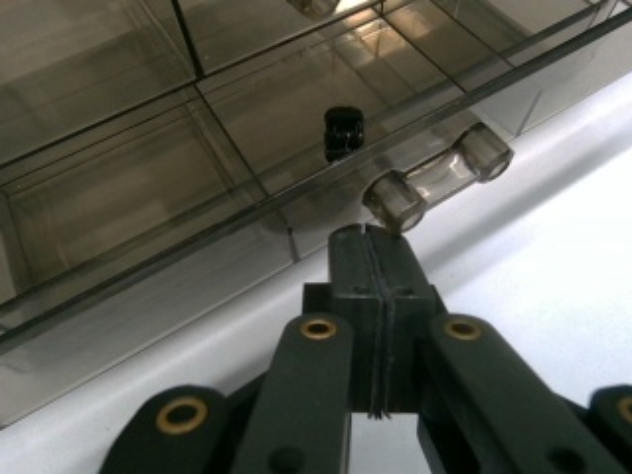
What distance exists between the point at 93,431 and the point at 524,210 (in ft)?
0.515

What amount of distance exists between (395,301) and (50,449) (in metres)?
0.113

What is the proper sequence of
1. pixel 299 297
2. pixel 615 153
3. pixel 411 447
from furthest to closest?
1. pixel 615 153
2. pixel 299 297
3. pixel 411 447

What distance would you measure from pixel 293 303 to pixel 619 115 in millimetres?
152

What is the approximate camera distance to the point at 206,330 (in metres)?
0.136

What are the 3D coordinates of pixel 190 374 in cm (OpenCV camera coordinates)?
(-3.8, 4.2, 13.0)

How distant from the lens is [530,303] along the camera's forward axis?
0.137 meters

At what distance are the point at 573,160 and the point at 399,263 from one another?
0.381 ft

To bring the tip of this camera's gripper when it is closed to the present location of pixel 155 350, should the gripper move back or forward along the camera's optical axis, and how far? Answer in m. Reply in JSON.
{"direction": "forward", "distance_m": 0.022}

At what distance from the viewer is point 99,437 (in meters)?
0.123

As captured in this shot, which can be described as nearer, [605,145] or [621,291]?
[621,291]

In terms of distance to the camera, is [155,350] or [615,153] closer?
[155,350]

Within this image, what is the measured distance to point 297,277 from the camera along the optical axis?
0.138 m

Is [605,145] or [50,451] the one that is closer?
[50,451]

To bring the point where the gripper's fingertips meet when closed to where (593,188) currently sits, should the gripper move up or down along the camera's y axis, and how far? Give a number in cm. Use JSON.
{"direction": "up", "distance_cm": 2.4}

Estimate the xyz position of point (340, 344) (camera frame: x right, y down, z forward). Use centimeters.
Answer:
(0.4, 1.7, 6.7)

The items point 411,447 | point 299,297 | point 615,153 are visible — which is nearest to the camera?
point 411,447

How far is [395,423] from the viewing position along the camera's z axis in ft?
0.393

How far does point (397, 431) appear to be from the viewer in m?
0.120

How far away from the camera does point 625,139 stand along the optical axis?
166 mm

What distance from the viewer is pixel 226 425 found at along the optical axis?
0.056m

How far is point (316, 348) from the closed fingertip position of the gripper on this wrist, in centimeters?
4.9

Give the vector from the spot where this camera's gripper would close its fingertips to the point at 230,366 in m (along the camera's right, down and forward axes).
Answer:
(-0.037, 0.033, 0.018)

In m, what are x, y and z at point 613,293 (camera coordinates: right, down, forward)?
(0.096, 0.018, 0.137)

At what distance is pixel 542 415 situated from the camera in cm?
5.3

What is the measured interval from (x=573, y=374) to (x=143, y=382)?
129 mm
